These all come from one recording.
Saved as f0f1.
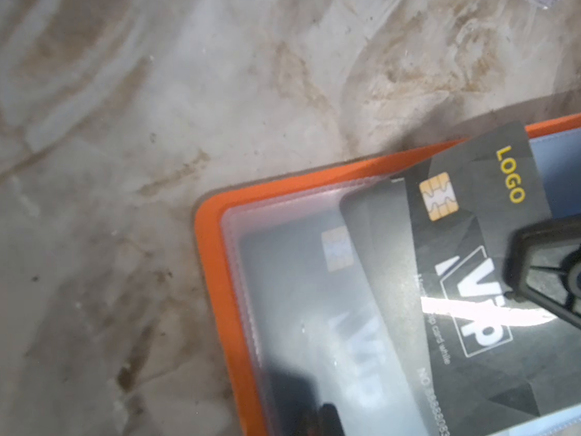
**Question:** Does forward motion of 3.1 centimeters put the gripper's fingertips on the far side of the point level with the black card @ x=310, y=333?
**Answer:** Yes.

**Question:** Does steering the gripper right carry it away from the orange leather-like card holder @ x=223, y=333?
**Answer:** Yes.

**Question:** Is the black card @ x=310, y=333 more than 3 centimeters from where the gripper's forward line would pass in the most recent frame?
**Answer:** No.

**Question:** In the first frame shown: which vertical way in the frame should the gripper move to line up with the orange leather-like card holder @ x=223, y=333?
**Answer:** Up.

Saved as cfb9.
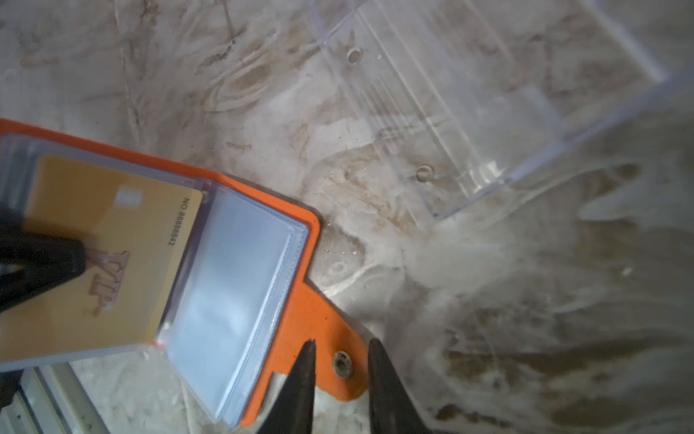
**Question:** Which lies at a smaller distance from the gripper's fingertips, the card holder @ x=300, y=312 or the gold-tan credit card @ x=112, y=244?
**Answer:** The card holder.

